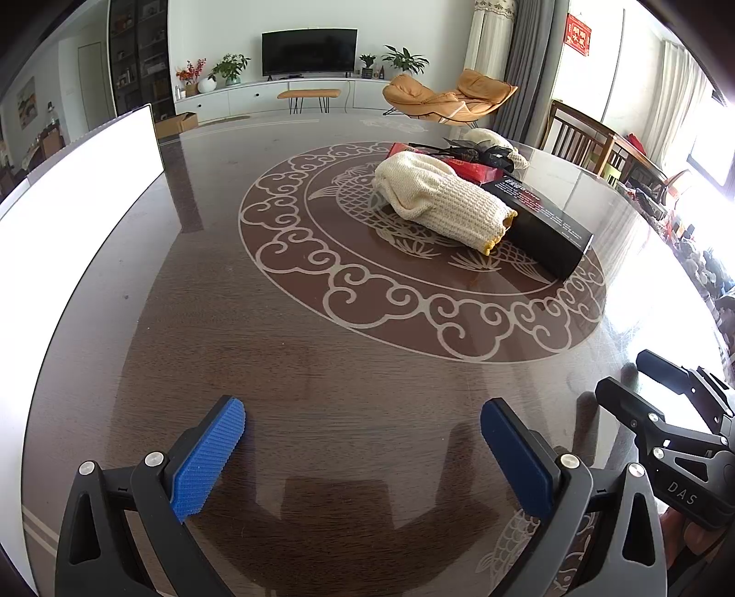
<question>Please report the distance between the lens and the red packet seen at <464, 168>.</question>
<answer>242 mm</answer>
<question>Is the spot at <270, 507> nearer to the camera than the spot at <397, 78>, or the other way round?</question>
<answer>the spot at <270, 507></answer>
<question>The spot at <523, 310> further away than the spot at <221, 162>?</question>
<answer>nope</answer>
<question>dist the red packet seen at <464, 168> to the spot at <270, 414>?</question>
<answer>273 mm</answer>
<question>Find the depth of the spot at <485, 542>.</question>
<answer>86 mm</answer>
